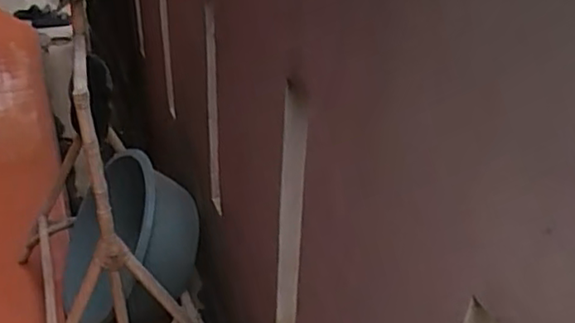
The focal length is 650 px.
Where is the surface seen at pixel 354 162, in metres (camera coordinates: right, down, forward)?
(0.113, 0.003, 1.139)

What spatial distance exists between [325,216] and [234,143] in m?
0.665

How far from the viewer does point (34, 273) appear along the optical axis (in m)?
2.232

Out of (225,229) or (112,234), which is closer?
(112,234)

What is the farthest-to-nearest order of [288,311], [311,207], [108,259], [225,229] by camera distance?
1. [225,229]
2. [108,259]
3. [288,311]
4. [311,207]

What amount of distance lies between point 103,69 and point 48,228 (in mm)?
616

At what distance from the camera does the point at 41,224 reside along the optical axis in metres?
2.279

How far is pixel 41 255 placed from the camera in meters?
2.270

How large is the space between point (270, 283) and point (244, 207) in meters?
0.228

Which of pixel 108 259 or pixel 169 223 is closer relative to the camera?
pixel 108 259

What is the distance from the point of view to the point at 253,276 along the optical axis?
6.032 feet

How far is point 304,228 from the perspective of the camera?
1258mm

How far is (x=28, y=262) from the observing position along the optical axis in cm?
234.2

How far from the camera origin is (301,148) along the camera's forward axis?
3.865 ft

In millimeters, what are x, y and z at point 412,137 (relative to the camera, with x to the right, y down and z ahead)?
(191, -37, 1038)

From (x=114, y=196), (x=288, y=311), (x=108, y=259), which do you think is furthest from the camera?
(x=114, y=196)

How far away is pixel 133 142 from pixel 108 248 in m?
0.957

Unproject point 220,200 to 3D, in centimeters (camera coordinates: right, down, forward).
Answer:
(-19.2, 11.1, 186.1)

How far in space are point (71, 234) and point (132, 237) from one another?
0.310 m

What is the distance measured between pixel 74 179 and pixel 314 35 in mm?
1996

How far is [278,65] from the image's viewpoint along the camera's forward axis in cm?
173.7

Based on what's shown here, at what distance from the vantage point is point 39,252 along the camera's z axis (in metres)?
2.259

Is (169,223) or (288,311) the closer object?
(288,311)
